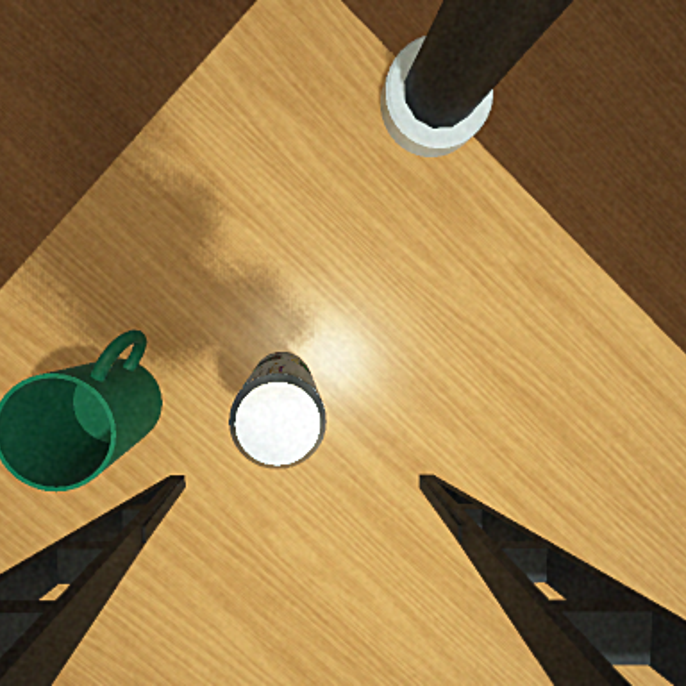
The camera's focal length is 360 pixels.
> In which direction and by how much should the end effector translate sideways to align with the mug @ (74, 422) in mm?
196 mm left
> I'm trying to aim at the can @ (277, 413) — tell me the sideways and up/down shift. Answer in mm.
13 mm left / 2 mm up
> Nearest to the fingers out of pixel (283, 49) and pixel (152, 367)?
pixel (152, 367)
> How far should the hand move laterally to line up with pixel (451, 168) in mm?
131 mm right
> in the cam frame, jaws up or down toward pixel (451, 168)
up
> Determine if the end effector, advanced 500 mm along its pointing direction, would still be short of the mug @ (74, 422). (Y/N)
N
